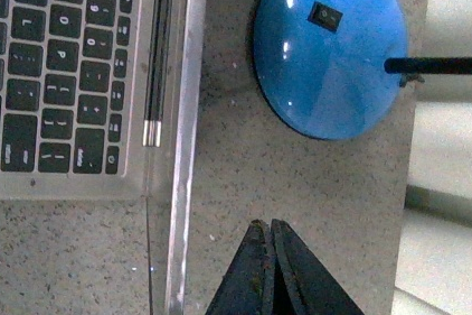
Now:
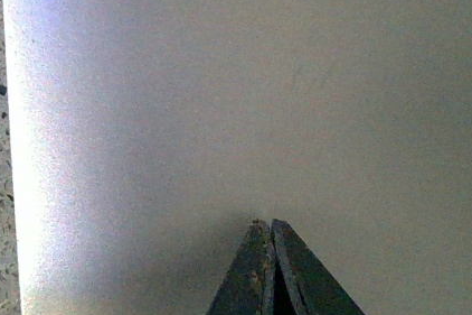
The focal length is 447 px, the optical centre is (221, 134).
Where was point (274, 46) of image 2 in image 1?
out of view
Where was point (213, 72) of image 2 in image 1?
out of view
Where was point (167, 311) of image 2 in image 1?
out of view
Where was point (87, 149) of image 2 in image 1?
out of view
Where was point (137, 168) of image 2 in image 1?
out of view
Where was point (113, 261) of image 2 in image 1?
out of view
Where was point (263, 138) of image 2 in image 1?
out of view
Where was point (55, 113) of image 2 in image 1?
out of view
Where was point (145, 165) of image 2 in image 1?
out of view
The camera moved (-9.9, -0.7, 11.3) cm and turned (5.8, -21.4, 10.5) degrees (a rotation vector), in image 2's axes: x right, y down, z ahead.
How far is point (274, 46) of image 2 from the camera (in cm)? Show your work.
In image 1: out of view, so can't triangulate
Depth ≈ 11.1 cm
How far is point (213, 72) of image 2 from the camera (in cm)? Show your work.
In image 1: out of view, so can't triangulate
Depth ≈ 10.8 cm
